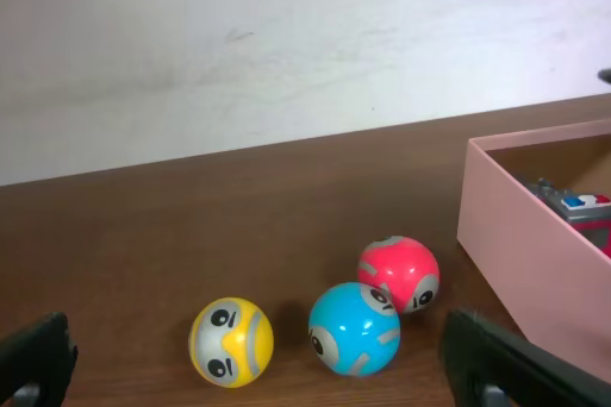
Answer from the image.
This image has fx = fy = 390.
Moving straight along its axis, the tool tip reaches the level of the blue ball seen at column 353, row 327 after 10.3 cm.
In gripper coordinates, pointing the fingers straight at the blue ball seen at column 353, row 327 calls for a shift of 5.6 cm right and 10.3 cm down.
